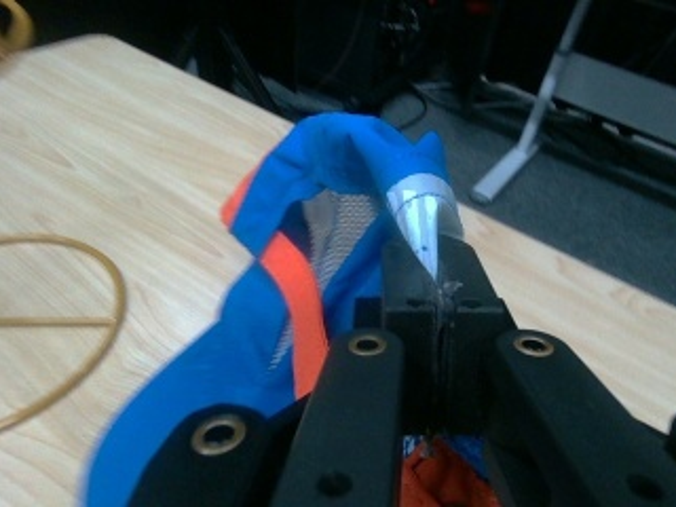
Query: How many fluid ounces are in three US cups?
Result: 24 fluid ounces
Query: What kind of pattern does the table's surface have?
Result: Light wood grain
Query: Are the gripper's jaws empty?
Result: No, they are holding a piece of fabric.
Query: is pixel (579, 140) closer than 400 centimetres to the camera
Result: yes
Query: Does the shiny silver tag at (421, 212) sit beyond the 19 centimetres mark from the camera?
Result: no
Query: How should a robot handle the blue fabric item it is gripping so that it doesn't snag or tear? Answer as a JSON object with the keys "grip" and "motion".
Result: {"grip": "firm pinch on a folded edge", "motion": "lift slowly and avoid sharp tugs"}
